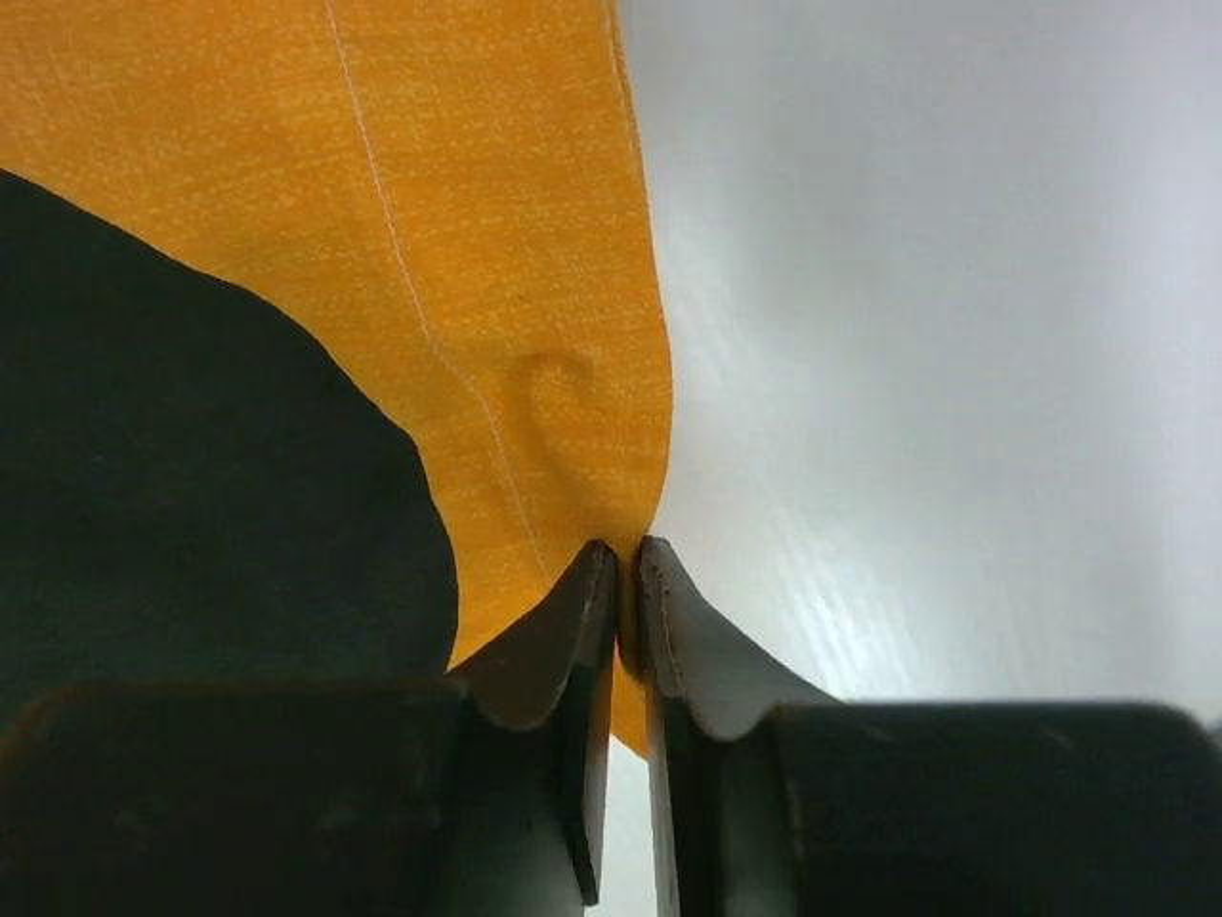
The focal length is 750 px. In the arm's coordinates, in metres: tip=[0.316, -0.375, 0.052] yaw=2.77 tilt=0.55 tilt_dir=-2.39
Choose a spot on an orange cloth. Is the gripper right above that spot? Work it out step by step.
Orange cloth: pixel (480, 230)
Spot straight below the gripper: (612, 530)
Error right in the picture ≈ -0.023 m
Error up in the picture ≈ 0.061 m
Picture right, in the arm's axes = (cos(yaw), sin(yaw)) = (cos(2.77), sin(2.77)) = (-0.932, 0.363)
Picture up, in the arm's axes = (-sin(yaw), cos(yaw)) = (-0.363, -0.932)
Move = error right × picture right + error up × picture up = -0.023 × (-0.932, 0.363) + 0.061 × (-0.363, -0.932) = (-0.001, -0.065) m
New position = tip + move = (0.316, -0.375) + (-0.001, -0.065) = (0.315, -0.440) m
Distance to move = √((-0.001)² + (-0.065)²) = 0.065 m
Lined up (within 0.02 m)? 0.065 ≥ 0.02, so no
